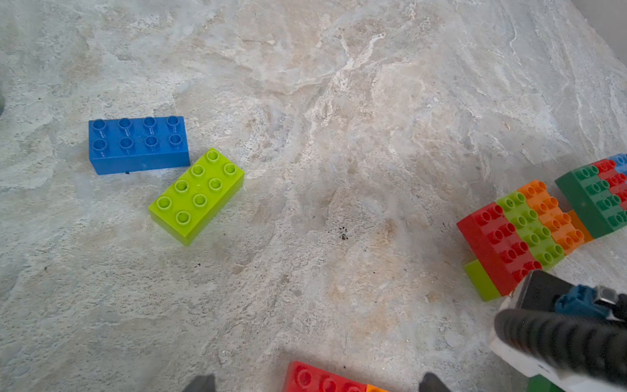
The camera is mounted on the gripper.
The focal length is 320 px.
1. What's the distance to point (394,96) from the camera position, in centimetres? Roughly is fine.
The camera is 34 centimetres from point (394,96).
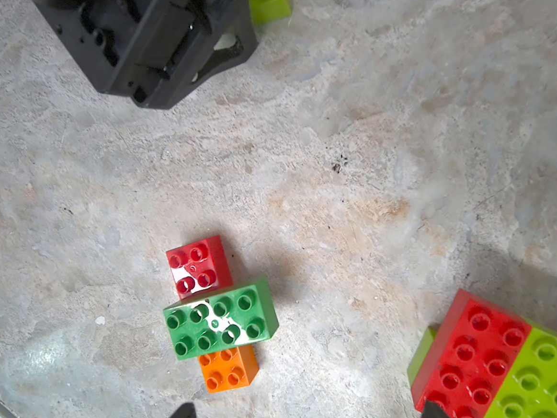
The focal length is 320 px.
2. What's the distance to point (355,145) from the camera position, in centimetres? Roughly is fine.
The camera is 21 centimetres from point (355,145).
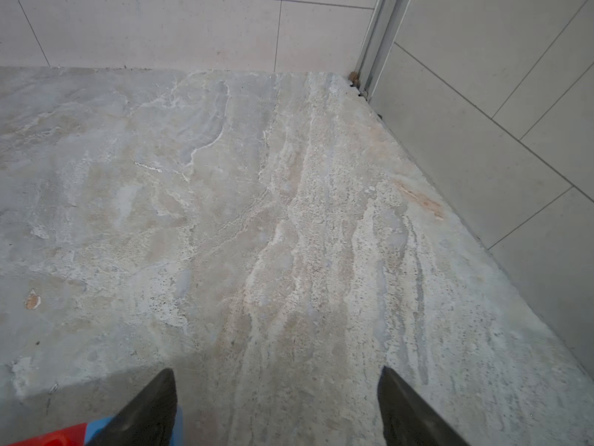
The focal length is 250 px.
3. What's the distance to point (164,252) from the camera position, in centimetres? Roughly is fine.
The camera is 17 centimetres from point (164,252).
